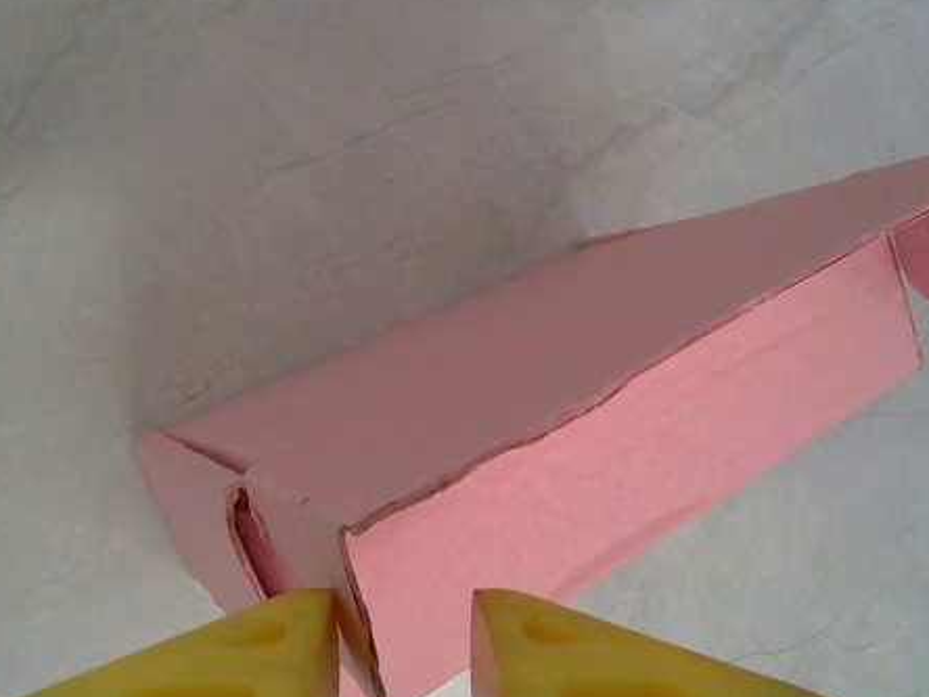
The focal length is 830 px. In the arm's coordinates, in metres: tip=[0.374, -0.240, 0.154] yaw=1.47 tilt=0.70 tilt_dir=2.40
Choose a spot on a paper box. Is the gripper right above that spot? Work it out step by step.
Paper box: at (542, 492)
Where the gripper would land: (212, 526)
Error right in the picture ≈ 0.036 m
Error up in the picture ≈ 0.011 m
Picture right, in the arm's axes = (cos(yaw), sin(yaw)) = (cos(1.47), sin(1.47)) = (0.101, 0.995)
Picture up, in the arm's axes = (-sin(yaw), cos(yaw)) = (-0.995, 0.101)
Move = error right × picture right + error up × picture up = 0.036 × (0.101, 0.995) + 0.011 × (-0.995, 0.101) = (-0.007, 0.037) m
New position = tip + move = (0.374, -0.240) + (-0.007, 0.037) = (0.367, -0.203) m
Length of the move = √((-0.007)² + 0.037²) = 0.038 m
Lined up (within 0.02 m)? 0.038 ≥ 0.02, so no
